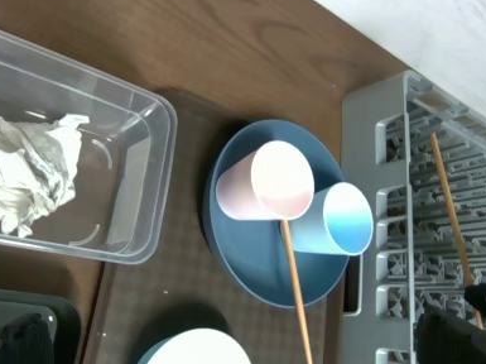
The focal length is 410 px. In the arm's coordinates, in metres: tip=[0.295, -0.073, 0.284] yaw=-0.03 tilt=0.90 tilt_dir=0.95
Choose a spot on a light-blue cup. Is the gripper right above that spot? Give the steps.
Light-blue cup: at (325, 224)
Going straight down, the gripper lands at: (19, 301)
Offset right in the picture ≈ 0.251 m
Offset up in the picture ≈ 0.077 m
Picture right, in the arm's axes = (cos(yaw), sin(yaw)) = (cos(-0.03), sin(-0.03)) = (1.000, -0.030)
Picture up, in the arm's axes = (-sin(yaw), cos(yaw)) = (0.030, 1.000)
Move = offset right × picture right + offset up × picture up = 0.251 × (1.000, -0.030) + 0.077 × (0.030, 1.000) = (0.253, 0.069) m
New position = tip + move = (0.295, -0.073) + (0.253, 0.069) = (0.548, -0.004) m
Length of the move = √(0.253² + 0.069²) = 0.262 m
Lined up (within 0.02 m)? 0.262 ≥ 0.02, so no
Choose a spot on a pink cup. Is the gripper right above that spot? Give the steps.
Pink cup: at (266, 186)
Going straight down, the gripper lands at: (19, 301)
Offset right in the picture ≈ 0.185 m
Offset up in the picture ≈ 0.108 m
Picture right, in the arm's axes = (cos(yaw), sin(yaw)) = (cos(-0.03), sin(-0.03)) = (1.000, -0.030)
Picture up, in the arm's axes = (-sin(yaw), cos(yaw)) = (0.030, 1.000)
Move = offset right × picture right + offset up × picture up = 0.185 × (1.000, -0.030) + 0.108 × (0.030, 1.000) = (0.188, 0.102) m
New position = tip + move = (0.295, -0.073) + (0.188, 0.102) = (0.483, 0.029) m
Length of the move = √(0.188² + 0.102²) = 0.214 m
Lined up (within 0.02 m)? 0.214 ≥ 0.02, so no
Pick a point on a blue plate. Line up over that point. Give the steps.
Blue plate: at (246, 244)
Going straight down, the gripper lands at: (19, 301)
Offset right in the picture ≈ 0.221 m
Offset up in the picture ≈ 0.063 m
Picture right, in the arm's axes = (cos(yaw), sin(yaw)) = (cos(-0.03), sin(-0.03)) = (1.000, -0.030)
Picture up, in the arm's axes = (-sin(yaw), cos(yaw)) = (0.030, 1.000)
Move = offset right × picture right + offset up × picture up = 0.221 × (1.000, -0.030) + 0.063 × (0.030, 1.000) = (0.223, 0.056) m
New position = tip + move = (0.295, -0.073) + (0.223, 0.056) = (0.518, -0.017) m
Length of the move = √(0.223² + 0.056²) = 0.230 m
Lined up before the move (within 0.02 m)? 0.230 ≥ 0.02, so no
